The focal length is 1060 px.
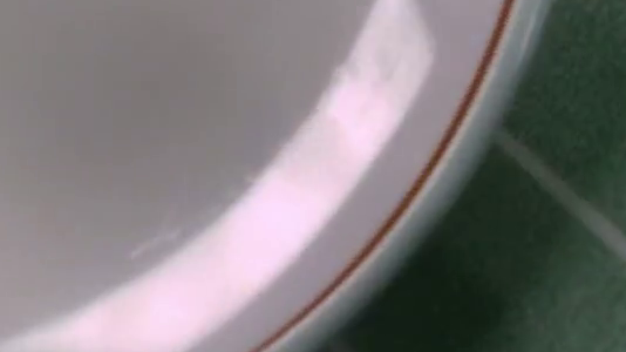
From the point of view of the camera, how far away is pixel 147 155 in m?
0.15

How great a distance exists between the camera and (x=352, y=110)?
14.1cm

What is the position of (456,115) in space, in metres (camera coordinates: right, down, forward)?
(0.018, -0.008, 0.136)

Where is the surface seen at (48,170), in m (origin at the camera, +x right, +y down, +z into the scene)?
(-0.036, -0.001, 0.152)

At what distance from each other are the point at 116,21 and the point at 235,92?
1.9cm

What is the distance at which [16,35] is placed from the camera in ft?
0.50

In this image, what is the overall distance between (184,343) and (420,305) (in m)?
0.04

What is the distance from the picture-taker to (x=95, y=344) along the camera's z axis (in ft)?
0.47

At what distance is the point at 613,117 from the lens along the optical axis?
0.507 ft

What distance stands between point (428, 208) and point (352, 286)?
0.01 meters

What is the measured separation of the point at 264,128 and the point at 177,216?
0.02 metres

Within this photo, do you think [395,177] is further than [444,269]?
No

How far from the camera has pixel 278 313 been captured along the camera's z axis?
0.14 metres

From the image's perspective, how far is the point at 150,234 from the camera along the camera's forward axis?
0.15 metres

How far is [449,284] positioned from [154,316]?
0.04 metres

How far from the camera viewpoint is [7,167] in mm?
152

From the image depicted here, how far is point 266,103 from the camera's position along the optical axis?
0.14 m

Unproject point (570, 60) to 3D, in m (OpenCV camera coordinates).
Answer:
(0.038, -0.017, 0.154)

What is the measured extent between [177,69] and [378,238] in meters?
0.04
